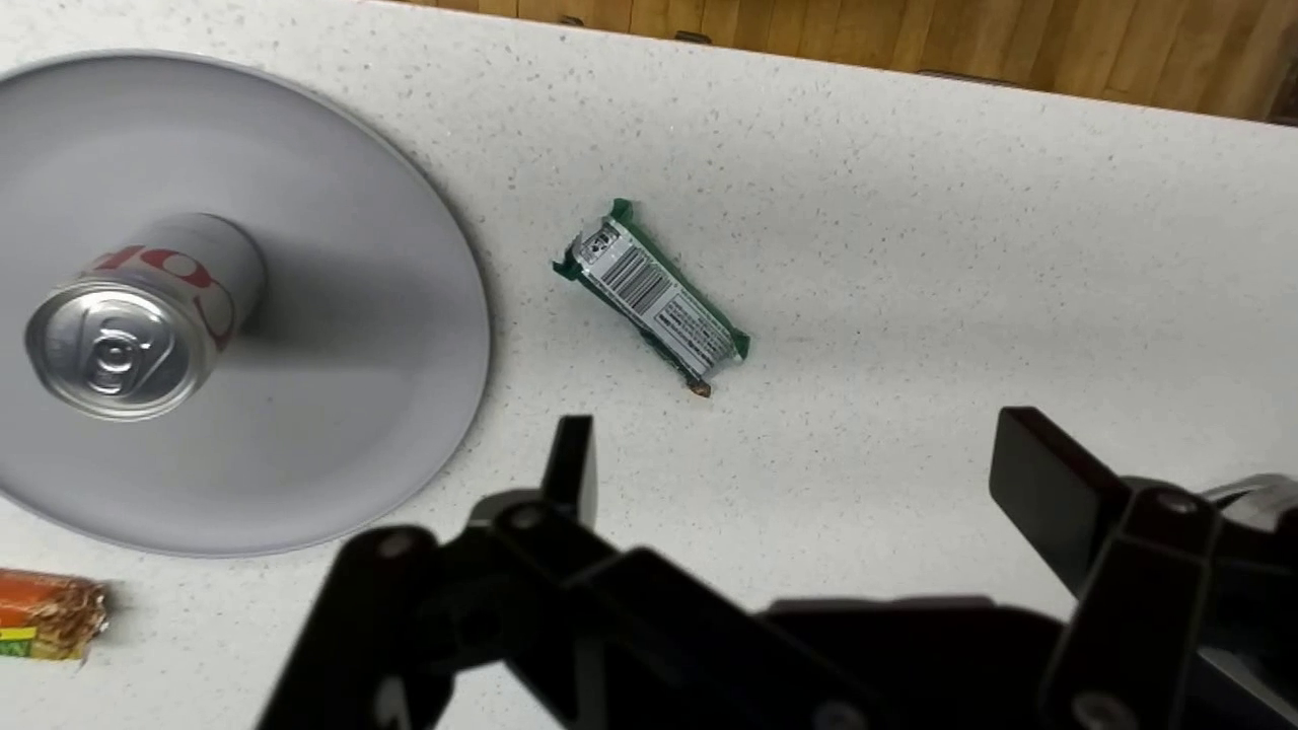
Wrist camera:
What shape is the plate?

The plate is round.

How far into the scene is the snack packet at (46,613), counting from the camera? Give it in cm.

39.5 cm

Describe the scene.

A speckled white surface holds a grey plate with a drink can standing on it, a green-edged wrapped snack, and part of an orange wrapper at the left. Black gripper fingers reach in from the bottom, and another object is partly visible at the right edge. Wooden boards show beyond the surface at the top.

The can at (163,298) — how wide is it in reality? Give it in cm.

5.9 cm

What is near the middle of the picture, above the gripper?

It is a small wrapped snack bar with green edges and a barcode.

